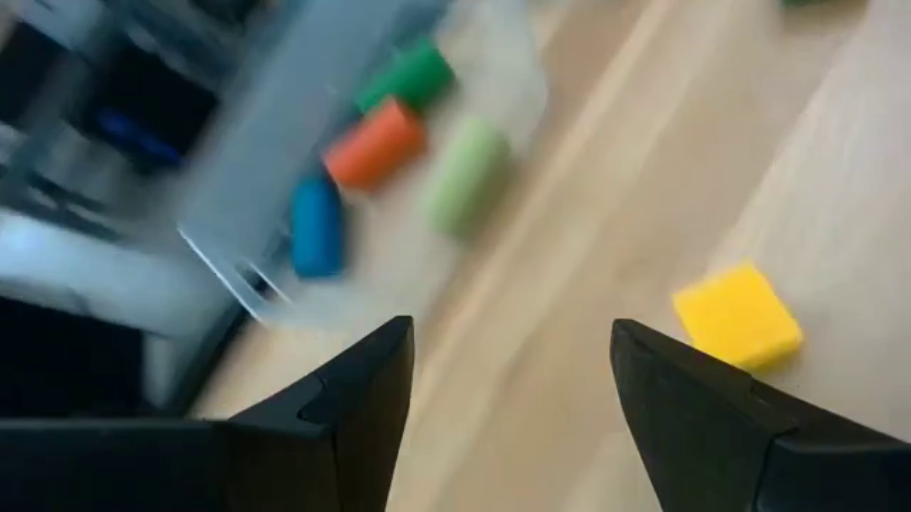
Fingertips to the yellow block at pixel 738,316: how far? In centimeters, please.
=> 9.3
